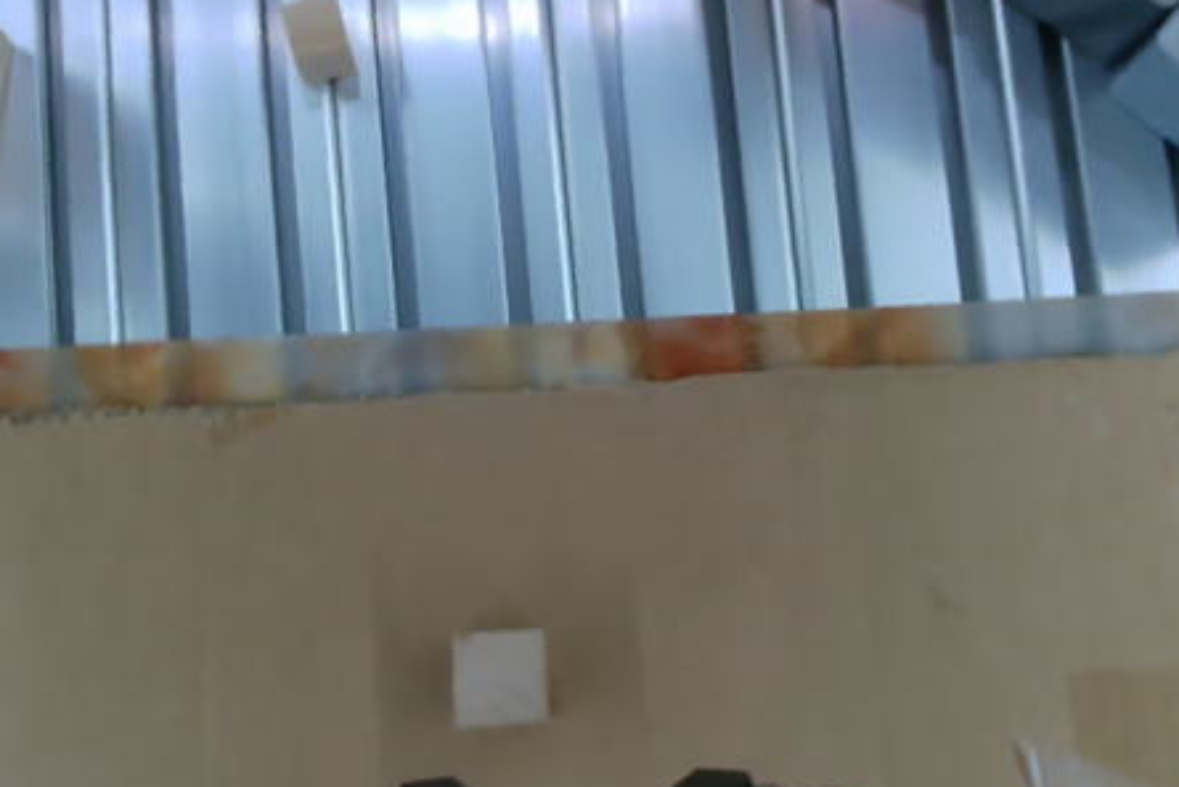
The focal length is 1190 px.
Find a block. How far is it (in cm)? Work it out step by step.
Pixel: (499, 655)
Endpoints: (497, 631), (502, 723)
Span in pixels = √((502 - 497)² + (723 - 631)²) = 92 px
Real span ≈ 2.8 cm
Distance = focal length × real span / span in pixels = 1190 × 2.8 / 92 = 36.2 cm
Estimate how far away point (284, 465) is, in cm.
40.5
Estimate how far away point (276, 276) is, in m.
0.421
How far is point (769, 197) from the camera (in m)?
0.425
